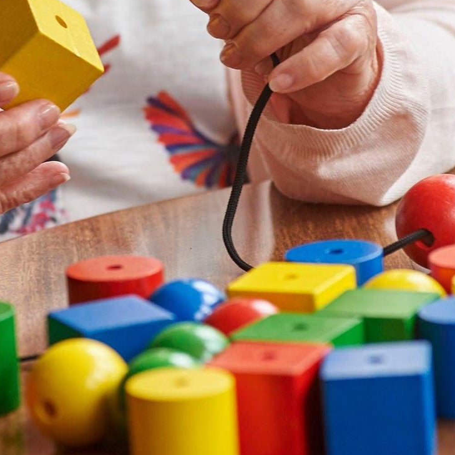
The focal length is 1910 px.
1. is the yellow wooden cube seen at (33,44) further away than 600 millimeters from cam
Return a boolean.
True
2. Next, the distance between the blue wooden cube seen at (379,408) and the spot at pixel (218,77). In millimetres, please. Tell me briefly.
About 618 millimeters.
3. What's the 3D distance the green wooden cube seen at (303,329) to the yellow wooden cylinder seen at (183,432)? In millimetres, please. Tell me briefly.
Roughly 83 millimeters.
